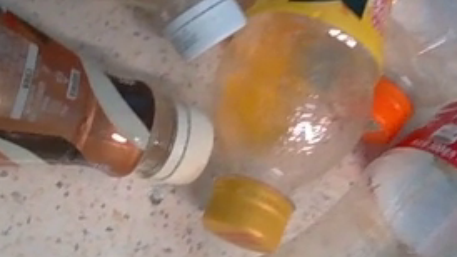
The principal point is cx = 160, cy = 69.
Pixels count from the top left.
Suppose the camera sits at the origin with axes x right, y up, z forward. Where, in inches, is the orange juice bottle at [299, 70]?
=> 2.0, 0.0, 9.6
